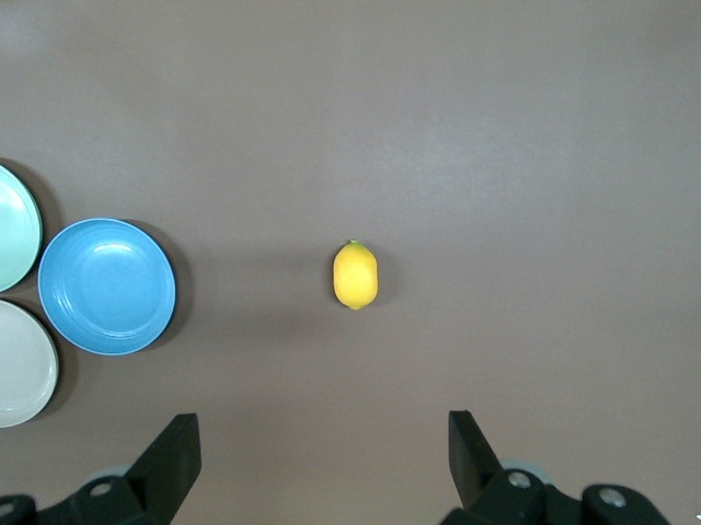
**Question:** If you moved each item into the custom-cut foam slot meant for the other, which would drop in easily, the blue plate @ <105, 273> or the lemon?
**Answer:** the lemon

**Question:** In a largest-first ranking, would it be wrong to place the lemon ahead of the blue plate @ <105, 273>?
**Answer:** yes

